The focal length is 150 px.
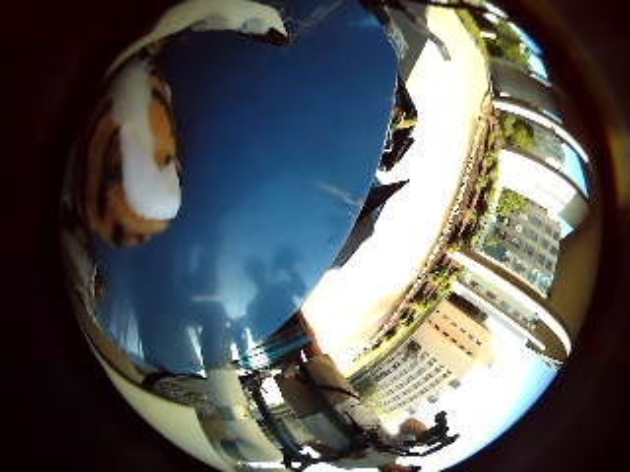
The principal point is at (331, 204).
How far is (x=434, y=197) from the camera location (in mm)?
2180

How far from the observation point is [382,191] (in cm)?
39.0

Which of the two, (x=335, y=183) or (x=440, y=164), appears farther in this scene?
(x=440, y=164)

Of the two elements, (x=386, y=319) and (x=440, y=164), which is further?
(x=386, y=319)

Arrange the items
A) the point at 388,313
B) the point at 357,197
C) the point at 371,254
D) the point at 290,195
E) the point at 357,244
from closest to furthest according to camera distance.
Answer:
the point at 290,195 → the point at 357,197 → the point at 357,244 → the point at 371,254 → the point at 388,313

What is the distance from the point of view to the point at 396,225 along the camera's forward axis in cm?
175.6

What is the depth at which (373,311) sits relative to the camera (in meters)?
2.64

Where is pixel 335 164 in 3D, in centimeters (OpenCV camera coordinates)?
(0.6, -5.1, 13.6)

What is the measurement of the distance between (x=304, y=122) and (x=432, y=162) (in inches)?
92.37

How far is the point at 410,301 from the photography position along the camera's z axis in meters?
3.83

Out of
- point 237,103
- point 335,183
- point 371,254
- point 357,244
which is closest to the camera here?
point 237,103

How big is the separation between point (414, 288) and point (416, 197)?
2.95m

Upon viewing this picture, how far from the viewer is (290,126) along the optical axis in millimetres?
101

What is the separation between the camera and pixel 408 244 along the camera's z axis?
87.18 inches

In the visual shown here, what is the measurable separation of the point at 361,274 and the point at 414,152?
158.0cm

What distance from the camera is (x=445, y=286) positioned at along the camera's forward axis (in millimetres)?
4164

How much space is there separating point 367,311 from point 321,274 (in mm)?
2927

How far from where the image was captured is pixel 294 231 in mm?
142

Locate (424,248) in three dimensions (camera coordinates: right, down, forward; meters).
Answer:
(2.051, 0.678, 2.813)

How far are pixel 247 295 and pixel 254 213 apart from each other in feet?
0.33

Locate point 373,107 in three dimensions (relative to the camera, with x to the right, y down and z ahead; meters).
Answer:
(0.047, -0.117, 0.130)

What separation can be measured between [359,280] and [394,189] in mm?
1651

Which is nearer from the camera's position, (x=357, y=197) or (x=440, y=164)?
(x=357, y=197)
